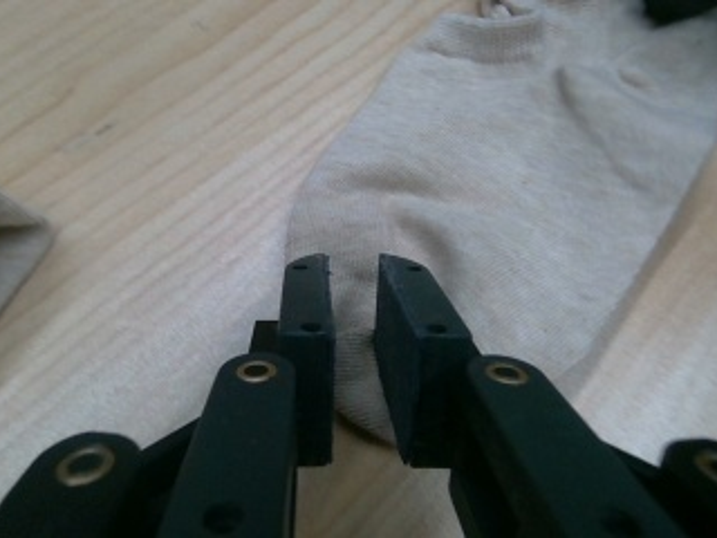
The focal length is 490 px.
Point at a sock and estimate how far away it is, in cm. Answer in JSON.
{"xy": [507, 171], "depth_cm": 12.1}
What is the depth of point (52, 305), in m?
0.12
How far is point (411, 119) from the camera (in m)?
0.13
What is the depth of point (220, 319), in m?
0.12
